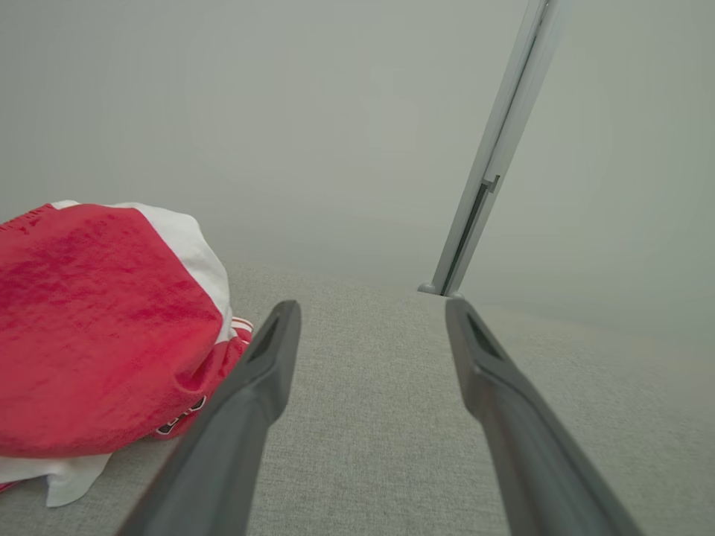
Where in the image can you see the garment? Not visible? Then just say 'null'. -> [47, 327]
Between the spot at [506, 48] and the spot at [97, 263], what's closest to the camera? -> the spot at [97, 263]
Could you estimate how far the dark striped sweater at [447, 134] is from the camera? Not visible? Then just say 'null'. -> null
What distance is the spot at [559, 209] from the camera at? -> 71.5 cm
